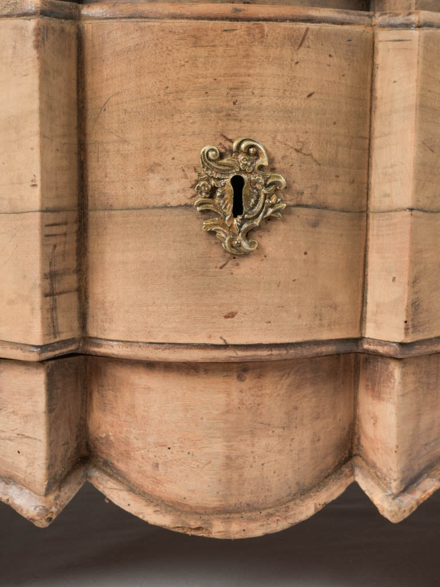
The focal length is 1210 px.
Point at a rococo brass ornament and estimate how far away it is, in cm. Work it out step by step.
Pixel: (238, 192)
Endpoints: (238, 140), (238, 253)
Size in the image = 253 − 140 = 113 px
Physical size ≈ 8.8 cm
Distance = focal length × physical size / size in the image = 1210 × 8.8 / 113 = 94.2 cm
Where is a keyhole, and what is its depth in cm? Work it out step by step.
Pixel: (237, 195)
Endpoints: (235, 218), (237, 175)
Size in the image = √((237 − 235)² + (218 − 175)²) = 43 px
Physical size ≈ 3.3 cm
Distance = focal length × physical size / size in the image = 1210 × 3.3 / 43 = 92.9 cm
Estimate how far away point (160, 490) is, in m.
0.99
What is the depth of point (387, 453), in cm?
99.2
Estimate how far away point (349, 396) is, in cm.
102.2
